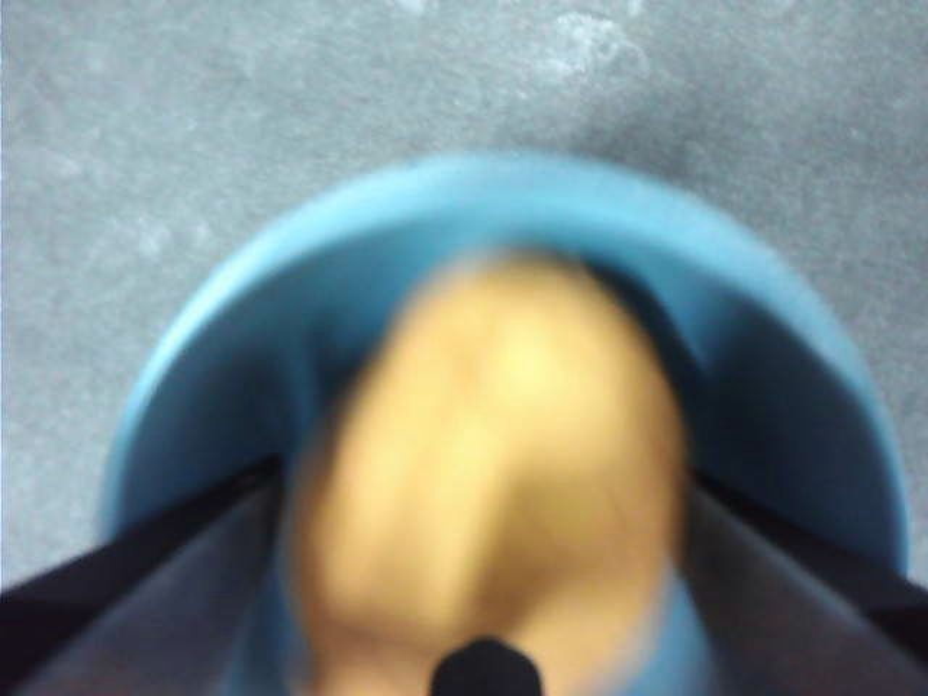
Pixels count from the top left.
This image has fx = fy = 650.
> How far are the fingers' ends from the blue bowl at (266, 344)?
1.9 inches
